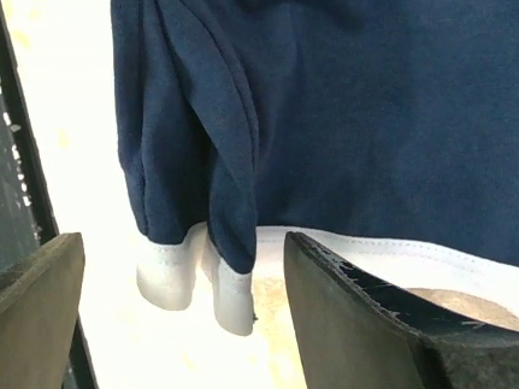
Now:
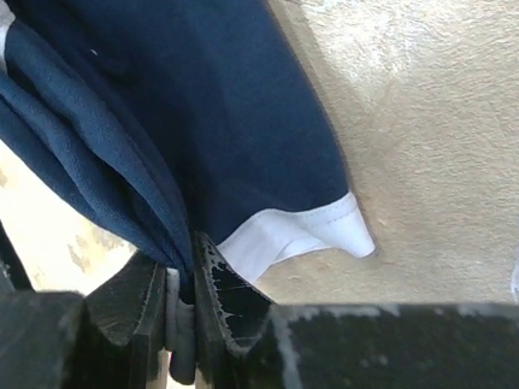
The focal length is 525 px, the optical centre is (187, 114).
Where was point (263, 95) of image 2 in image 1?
[433, 126]
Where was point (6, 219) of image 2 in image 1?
[54, 181]
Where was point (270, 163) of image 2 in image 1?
[418, 193]
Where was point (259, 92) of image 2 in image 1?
[430, 121]
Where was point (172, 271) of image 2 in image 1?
on the gripper
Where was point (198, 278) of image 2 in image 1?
on the gripper
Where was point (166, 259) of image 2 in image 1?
on the gripper
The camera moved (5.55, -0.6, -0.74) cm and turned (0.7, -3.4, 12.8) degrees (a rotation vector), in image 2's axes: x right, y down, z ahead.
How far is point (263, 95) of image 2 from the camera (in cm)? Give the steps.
Match in image 1: (433, 126)
Lens distortion: small
With the camera's turn undone = (433, 126) rotated by (-0.7, 3.4, -12.8) degrees = (469, 73)
Shift in x = 469 - 263 = 206 px
Pixels from centre = 469 - 187 = 282 px
Depth = (focal length * move right - pixels from centre * move ahead) / shift = (525 * 5.55 - 282 * (-0.74)) / 206 = (2913.75 - (-208.68)) / 206 = 3122.43 / 206 = 15.2 cm
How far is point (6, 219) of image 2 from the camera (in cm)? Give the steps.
Match in image 1: (54, 181)
Lens distortion: small
With the camera's turn undone = (54, 181) rotated by (-0.7, 3.4, -12.8) degrees = (105, 211)
Shift in x = 105 - 6 = 99 px
Pixels from centre = 105 - 187 = -82 px
Depth = (focal length * move right - pixels from centre * move ahead) / shift = (525 * 5.55 - (-82) * (-0.74)) / 99 = (2913.75 - 60.68) / 99 = 2853.07 / 99 = 28.8 cm
